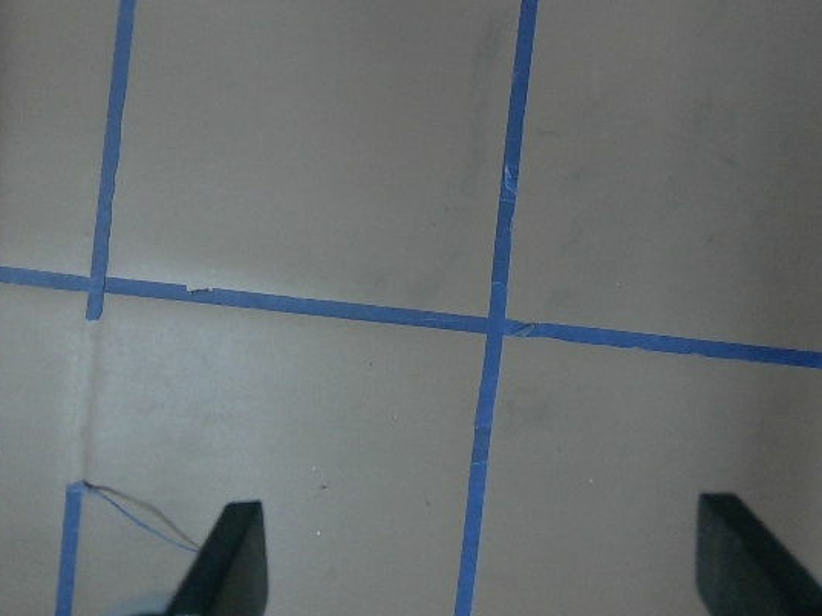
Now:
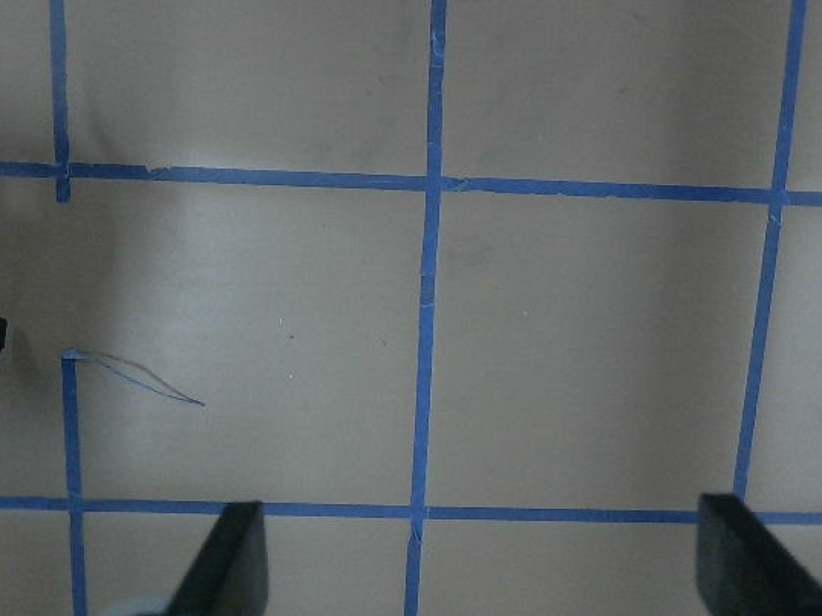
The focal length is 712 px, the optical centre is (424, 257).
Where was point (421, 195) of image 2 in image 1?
[481, 338]
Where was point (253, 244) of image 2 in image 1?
[291, 379]
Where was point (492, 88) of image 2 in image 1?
[566, 227]
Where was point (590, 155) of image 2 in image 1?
[672, 307]
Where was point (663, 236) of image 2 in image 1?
[753, 404]
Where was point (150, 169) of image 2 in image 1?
[190, 289]
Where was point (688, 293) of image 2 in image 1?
[780, 471]
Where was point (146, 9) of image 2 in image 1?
[205, 124]
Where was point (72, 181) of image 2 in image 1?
[106, 297]
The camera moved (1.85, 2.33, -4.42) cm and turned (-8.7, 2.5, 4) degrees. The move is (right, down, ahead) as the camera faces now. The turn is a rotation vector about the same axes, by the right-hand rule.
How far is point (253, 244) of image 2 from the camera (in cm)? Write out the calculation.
Same point in image 1: (291, 379)
Lens distortion: small
Without the rotation = (291, 379) rotated by (8.7, -2.5, -4) degrees = (266, 280)
Disparity in y = 280 - 244 = 36 px
Pixels from centre = 280 - 257 = 23 px
Depth = (focal length * move down - pixels from centre * move ahead) / disparity = (712 * 2.33 - 23 * (-4.42)) / 36 = (1658.96 - (-101.66)) / 36 = 1760.62 / 36 = 48.9 cm
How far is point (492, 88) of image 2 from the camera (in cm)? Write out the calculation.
Same point in image 1: (566, 227)
Lens distortion: small
Without the rotation = (566, 227) rotated by (8.7, -2.5, -4) degrees = (530, 109)
Disparity in x = 530 - 492 = 38 px
Pixels from centre = 530 - 424 = 106 px
Depth = (focal length * move right - pixels from centre * move ahead) / disparity = (712 * 1.85 - 106 * (-4.42)) / 38 = (1317.2 - (-468.52)) / 38 = 1785.72 / 38 = 47.0 cm
